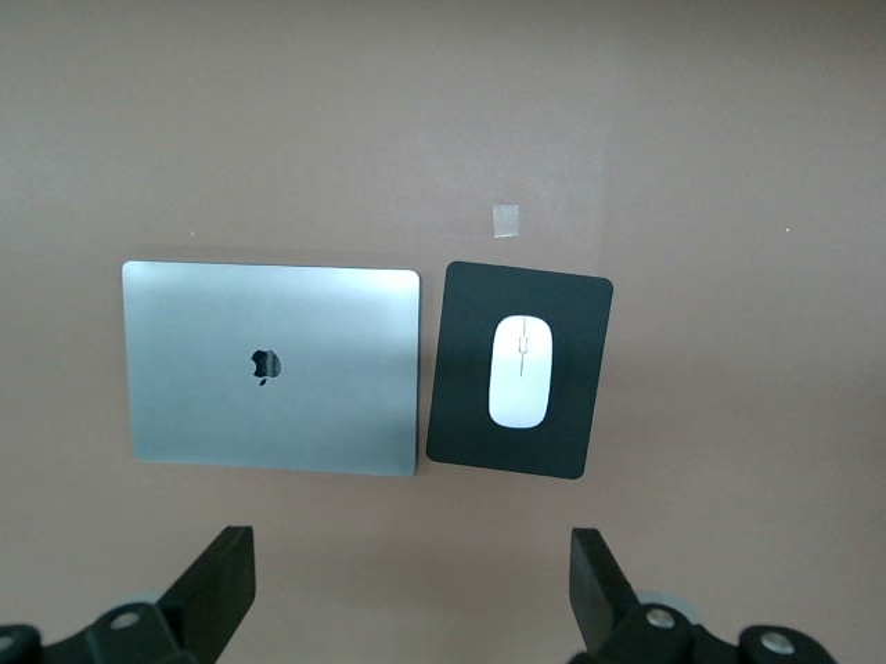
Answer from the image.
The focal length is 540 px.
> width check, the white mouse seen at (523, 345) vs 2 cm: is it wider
yes
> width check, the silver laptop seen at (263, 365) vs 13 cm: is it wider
yes
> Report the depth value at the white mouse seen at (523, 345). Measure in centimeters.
about 53.0 cm
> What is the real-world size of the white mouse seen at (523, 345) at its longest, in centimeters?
about 11.5 cm
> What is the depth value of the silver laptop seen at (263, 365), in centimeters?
about 54.1 cm
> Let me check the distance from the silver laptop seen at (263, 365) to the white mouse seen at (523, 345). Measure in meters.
about 0.262 m
